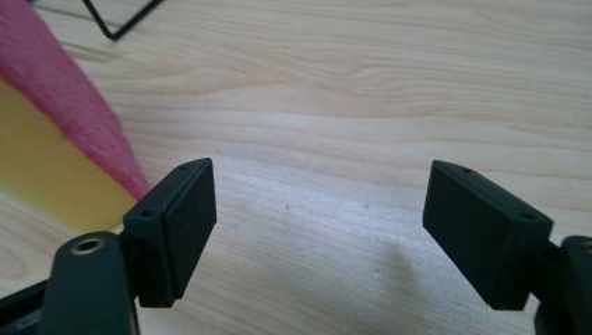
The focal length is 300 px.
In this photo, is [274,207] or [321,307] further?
[274,207]

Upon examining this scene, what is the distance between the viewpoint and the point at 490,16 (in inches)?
7.65

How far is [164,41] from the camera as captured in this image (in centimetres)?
20.3

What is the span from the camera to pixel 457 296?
107 mm

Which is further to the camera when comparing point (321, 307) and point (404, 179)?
point (404, 179)

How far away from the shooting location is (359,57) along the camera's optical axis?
0.593 ft

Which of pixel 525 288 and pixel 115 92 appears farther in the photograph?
pixel 115 92

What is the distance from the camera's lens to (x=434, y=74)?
16.9 cm

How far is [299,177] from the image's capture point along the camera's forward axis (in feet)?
0.453

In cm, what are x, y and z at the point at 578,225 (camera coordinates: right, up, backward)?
(11.1, -2.3, -11.8)

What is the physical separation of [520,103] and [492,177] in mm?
51

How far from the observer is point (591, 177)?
0.422 ft

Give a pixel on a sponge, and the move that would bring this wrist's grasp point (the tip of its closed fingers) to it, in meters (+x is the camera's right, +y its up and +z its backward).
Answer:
(57,165), offset (-0.084, 0.007, 0.017)

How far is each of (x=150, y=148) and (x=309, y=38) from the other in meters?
0.117

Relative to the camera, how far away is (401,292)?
10.9 centimetres

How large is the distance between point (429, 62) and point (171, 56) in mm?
158

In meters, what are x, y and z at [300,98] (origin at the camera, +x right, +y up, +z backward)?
(0.003, 0.037, -0.165)

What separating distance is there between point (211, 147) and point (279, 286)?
0.248 ft
